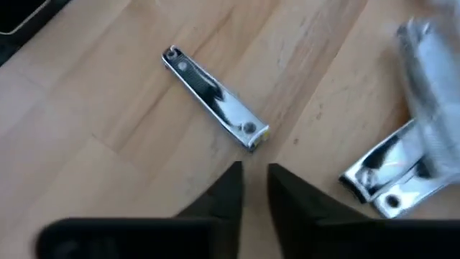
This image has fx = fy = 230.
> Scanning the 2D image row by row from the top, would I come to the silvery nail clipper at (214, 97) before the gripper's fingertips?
yes
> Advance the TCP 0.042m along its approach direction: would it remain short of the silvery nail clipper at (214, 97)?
no
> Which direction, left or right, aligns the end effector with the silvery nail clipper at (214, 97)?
left
